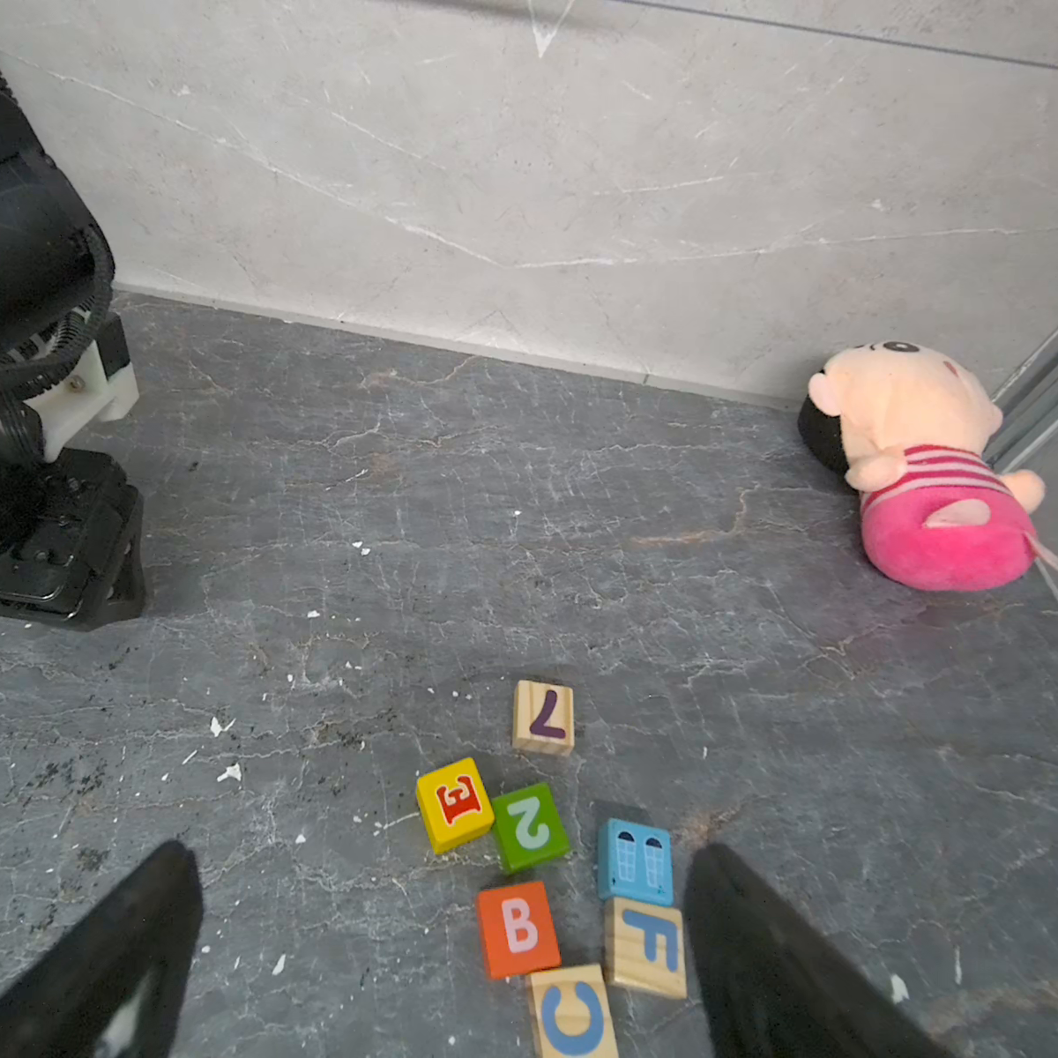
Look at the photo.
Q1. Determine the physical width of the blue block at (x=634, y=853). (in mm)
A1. It's about 33 mm across.

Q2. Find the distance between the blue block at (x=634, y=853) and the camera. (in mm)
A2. Maybe 268 mm.

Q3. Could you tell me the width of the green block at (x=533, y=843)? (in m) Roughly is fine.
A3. 0.03 m, roughly.

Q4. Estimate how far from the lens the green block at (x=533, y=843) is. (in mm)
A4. That's 270 mm.

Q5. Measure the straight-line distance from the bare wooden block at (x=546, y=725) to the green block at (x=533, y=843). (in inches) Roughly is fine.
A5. Close to 2 in.

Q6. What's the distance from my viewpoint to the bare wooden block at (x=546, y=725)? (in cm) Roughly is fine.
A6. Close to 30 cm.

